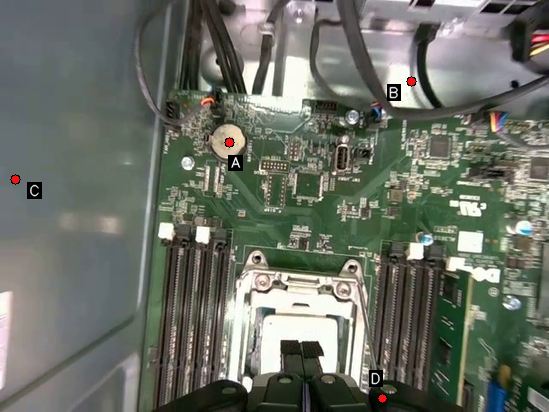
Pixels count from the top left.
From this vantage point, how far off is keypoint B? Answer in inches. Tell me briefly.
The distance between the lens and keypoint B is 8.3 inches.
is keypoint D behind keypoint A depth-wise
no
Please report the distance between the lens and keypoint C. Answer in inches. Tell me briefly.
Keypoint C lies at roughly 3.9 inches from the camera.
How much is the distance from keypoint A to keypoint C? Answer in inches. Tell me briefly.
As the crow flies, keypoint A to keypoint C is 4.4 inches.
